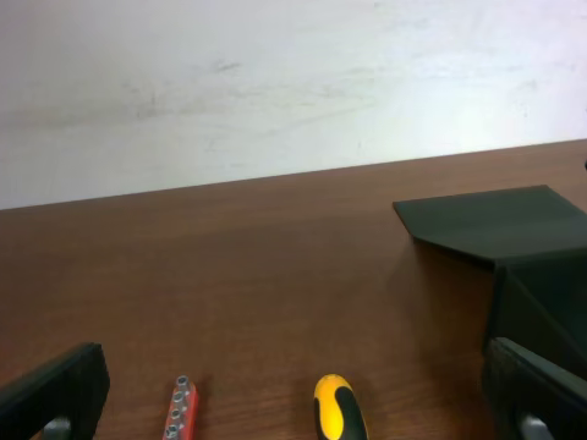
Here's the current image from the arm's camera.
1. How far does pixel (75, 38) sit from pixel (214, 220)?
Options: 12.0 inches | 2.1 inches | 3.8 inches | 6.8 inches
12.0 inches
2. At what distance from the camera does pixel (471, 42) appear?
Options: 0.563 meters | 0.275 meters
0.563 meters
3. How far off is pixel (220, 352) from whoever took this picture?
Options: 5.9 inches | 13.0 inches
13.0 inches
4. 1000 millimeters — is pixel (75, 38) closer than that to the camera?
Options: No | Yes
Yes
